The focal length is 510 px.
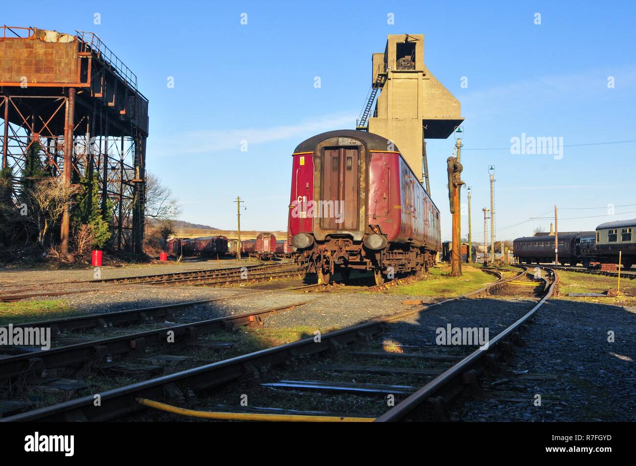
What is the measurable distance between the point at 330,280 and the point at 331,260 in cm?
673

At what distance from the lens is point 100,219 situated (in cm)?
3366

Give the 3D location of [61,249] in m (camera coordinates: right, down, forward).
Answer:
(-15.43, 1.00, 30.69)

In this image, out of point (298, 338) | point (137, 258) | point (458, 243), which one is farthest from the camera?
point (137, 258)

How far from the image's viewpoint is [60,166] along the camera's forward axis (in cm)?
3488

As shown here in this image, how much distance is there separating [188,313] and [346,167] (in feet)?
19.5

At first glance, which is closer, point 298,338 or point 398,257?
point 298,338

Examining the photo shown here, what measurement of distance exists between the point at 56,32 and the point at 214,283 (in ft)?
78.6

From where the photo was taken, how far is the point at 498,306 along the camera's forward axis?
36.4 feet

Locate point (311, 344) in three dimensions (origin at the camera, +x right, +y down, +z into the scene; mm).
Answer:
(-73, 1330, 6070)

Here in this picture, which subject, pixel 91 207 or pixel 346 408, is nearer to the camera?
pixel 346 408

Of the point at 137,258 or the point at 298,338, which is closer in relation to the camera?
the point at 298,338

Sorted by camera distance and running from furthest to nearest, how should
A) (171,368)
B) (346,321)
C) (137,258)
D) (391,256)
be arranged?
(137,258)
(391,256)
(346,321)
(171,368)

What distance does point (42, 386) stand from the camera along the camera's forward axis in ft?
15.2

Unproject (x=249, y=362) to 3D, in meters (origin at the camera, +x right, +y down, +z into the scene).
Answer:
(-0.68, 1.28, 5.04)

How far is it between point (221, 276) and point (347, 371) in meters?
16.6

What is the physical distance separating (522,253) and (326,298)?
48.3m

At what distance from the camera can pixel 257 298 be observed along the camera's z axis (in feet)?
40.0

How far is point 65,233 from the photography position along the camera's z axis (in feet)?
102

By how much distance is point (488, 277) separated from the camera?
26016mm

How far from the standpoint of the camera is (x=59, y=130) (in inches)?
1411

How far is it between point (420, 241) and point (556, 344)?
37.0ft

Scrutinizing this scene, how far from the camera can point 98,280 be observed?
18.4m
